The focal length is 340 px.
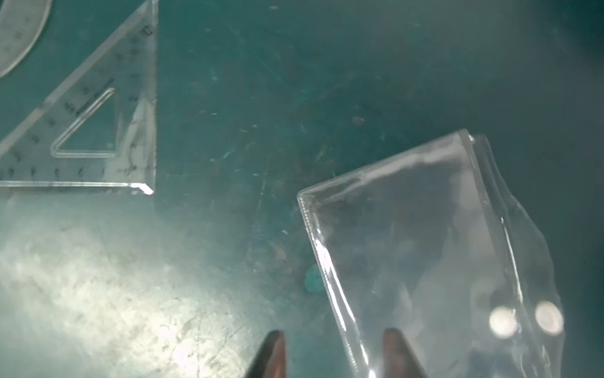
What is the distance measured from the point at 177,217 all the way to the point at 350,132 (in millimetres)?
91

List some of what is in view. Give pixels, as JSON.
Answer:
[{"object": "clear pouch", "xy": [435, 254]}]

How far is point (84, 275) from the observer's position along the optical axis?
0.171 m

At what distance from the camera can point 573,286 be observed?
17.0 cm

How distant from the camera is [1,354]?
175mm

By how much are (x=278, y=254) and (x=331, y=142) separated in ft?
0.186

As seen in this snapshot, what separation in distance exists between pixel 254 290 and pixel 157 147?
78 mm

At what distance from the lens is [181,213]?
16.8cm

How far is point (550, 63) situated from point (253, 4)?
151 millimetres

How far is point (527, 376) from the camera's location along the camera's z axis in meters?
0.175

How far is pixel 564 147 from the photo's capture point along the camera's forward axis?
0.537 feet

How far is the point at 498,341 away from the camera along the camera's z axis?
17.3 centimetres

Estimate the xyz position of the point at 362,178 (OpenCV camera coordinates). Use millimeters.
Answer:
(31, -5, 166)

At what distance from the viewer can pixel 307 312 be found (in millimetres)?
172

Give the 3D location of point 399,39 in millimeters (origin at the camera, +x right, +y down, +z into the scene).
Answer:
(49, -69, 160)
